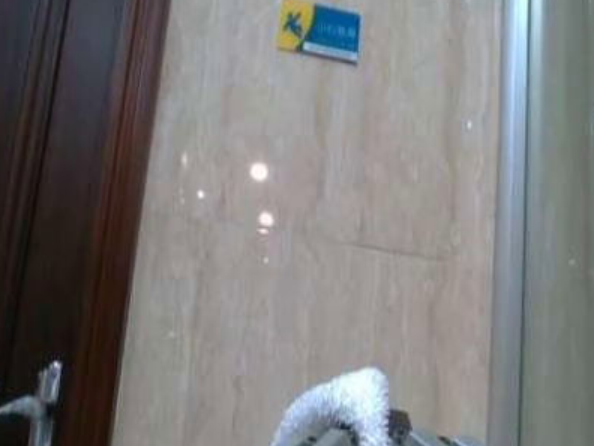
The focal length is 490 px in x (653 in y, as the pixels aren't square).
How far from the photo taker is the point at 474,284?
649 mm

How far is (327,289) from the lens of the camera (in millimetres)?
642

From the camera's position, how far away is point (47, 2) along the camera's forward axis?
813 millimetres

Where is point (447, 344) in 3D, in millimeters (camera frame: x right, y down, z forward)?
(204, 122, 631)

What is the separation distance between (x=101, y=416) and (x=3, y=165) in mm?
345

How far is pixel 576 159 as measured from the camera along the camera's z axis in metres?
0.671

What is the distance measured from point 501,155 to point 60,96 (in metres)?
0.659

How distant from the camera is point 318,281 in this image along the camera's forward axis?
64.4 cm

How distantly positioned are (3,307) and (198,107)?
0.335 metres

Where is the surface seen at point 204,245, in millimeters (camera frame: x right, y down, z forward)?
(-117, 23, 649)

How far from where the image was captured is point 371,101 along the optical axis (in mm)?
700

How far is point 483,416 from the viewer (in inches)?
23.87

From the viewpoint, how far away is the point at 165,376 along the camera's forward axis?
0.618m

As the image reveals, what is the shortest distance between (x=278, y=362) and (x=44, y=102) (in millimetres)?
471

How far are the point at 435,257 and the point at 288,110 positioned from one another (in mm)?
255

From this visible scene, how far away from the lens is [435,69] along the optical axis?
714mm

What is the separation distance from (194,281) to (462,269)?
36.0 centimetres

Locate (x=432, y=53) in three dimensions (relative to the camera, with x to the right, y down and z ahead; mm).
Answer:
(204, -189, 720)
